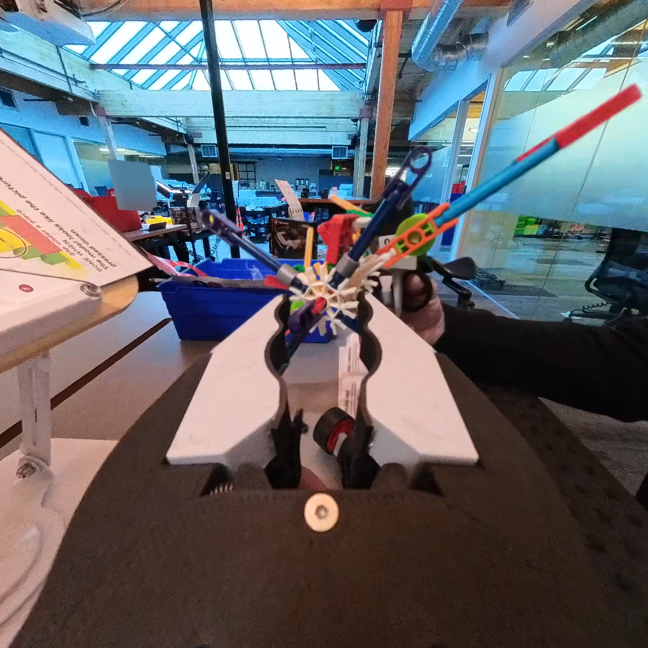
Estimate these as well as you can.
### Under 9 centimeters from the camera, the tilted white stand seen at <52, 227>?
no

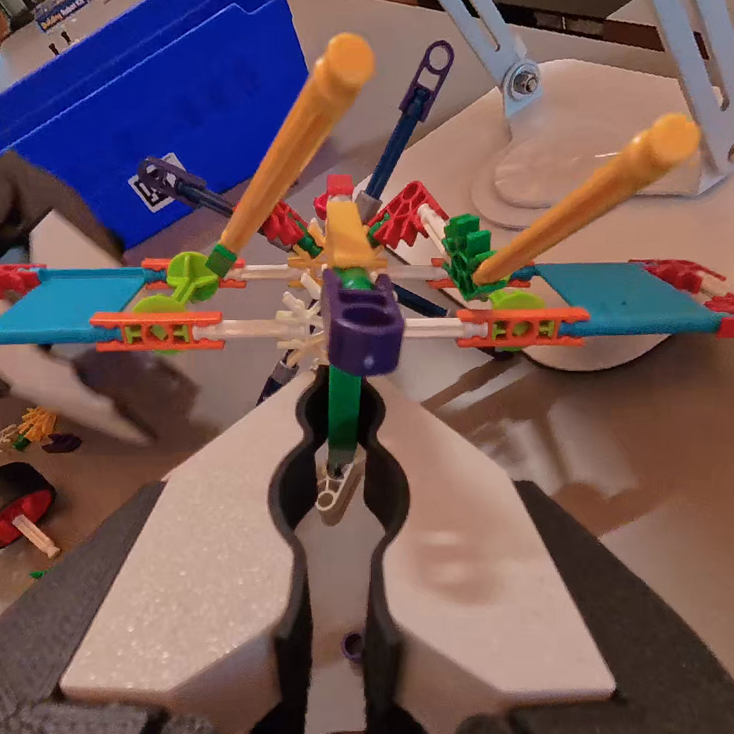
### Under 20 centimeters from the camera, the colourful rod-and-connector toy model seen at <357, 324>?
yes

